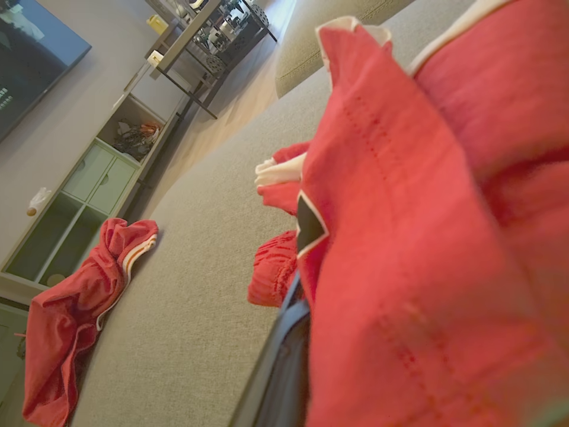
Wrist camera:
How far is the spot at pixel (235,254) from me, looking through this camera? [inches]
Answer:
8.8 in
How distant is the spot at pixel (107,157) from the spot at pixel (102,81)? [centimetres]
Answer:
94.2 cm
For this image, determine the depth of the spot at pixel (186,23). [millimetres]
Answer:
2751 mm
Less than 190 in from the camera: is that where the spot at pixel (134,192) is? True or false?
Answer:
True
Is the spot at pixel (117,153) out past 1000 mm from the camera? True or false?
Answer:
True
